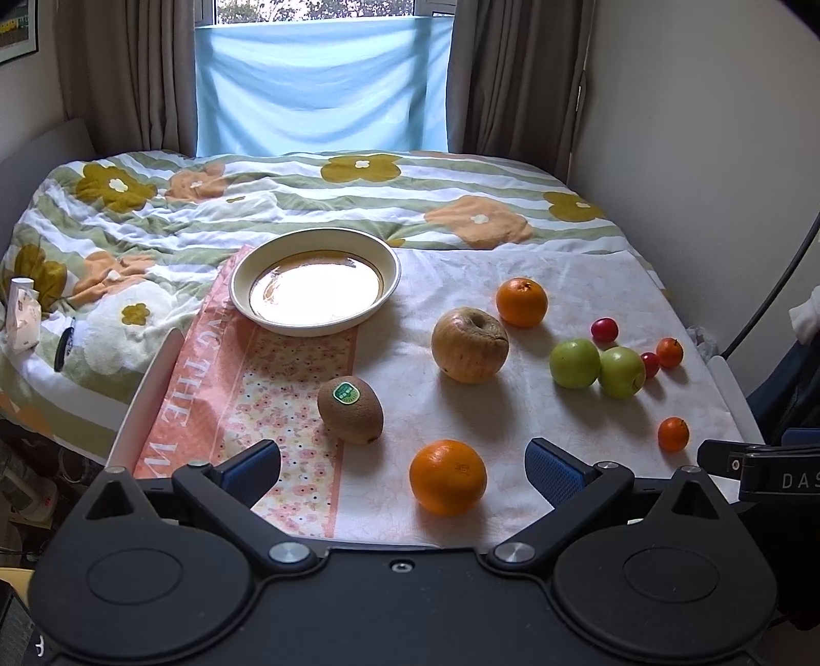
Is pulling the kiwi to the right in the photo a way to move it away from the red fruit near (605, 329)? no
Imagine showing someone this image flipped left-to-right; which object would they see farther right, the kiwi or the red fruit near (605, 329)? the kiwi
